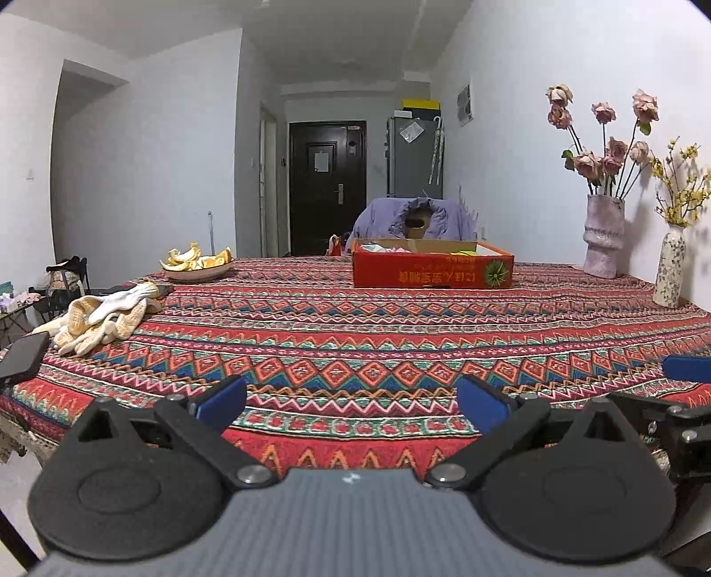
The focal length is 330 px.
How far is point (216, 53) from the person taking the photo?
2.347m

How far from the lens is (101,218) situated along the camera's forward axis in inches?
109.68

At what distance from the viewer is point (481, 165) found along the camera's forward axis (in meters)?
2.082

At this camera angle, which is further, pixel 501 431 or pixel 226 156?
pixel 226 156

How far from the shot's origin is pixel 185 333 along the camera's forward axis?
1.346 feet

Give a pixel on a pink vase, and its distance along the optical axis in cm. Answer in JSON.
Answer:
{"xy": [603, 238], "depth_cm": 72.3}

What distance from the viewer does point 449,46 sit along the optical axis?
2382 mm

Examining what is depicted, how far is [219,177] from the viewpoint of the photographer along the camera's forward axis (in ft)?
8.938

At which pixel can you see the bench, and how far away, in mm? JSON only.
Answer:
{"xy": [356, 337], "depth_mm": 411}

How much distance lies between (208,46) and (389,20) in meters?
1.751

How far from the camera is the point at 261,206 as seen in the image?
378.5 centimetres

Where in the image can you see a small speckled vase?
(669, 271)

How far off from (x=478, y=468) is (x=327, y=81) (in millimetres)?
5103

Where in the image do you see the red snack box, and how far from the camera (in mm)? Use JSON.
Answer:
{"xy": [433, 270], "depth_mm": 617}

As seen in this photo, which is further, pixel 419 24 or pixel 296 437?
pixel 419 24

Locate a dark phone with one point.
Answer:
(22, 360)

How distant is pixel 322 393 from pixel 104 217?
3.776 metres

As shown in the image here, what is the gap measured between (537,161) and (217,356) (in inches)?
61.71

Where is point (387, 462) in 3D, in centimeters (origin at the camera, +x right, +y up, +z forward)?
(2.3, -11.3, 20.3)

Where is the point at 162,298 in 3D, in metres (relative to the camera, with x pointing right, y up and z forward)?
(-0.363, -0.006, 0.559)

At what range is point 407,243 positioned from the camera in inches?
32.60

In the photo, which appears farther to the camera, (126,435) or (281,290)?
(281,290)
